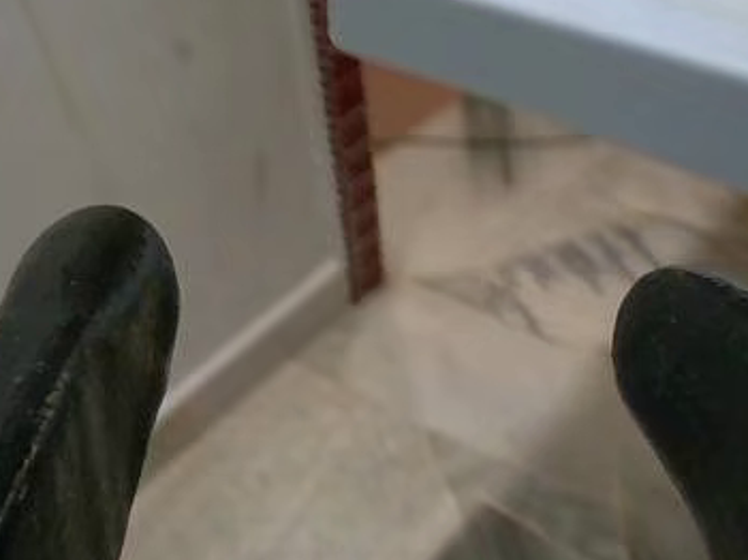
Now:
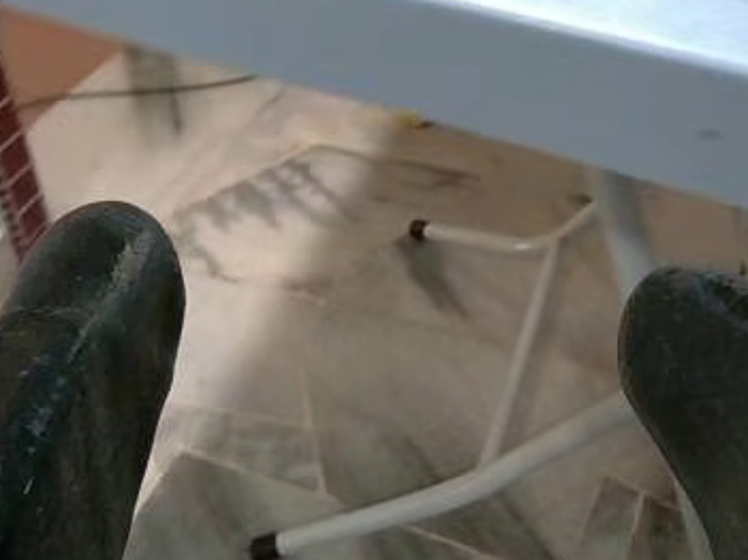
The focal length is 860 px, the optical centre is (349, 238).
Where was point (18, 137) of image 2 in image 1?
[365, 177]
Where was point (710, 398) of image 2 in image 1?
on the gripper
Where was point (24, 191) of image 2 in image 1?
[365, 226]
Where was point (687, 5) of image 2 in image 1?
out of view
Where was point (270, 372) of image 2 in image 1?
[581, 441]
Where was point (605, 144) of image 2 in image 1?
out of view
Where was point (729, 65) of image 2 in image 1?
out of view
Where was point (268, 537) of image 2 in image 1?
out of view
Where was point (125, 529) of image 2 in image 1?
on the gripper
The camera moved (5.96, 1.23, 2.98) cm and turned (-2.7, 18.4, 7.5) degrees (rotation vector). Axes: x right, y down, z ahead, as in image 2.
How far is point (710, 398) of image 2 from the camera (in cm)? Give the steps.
In image 1: it moves with the camera, so can't triangulate
Estimated depth ≈ 8.6 cm
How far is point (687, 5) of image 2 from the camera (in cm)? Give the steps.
In image 1: out of view, so can't triangulate
Estimated depth ≈ 22.6 cm
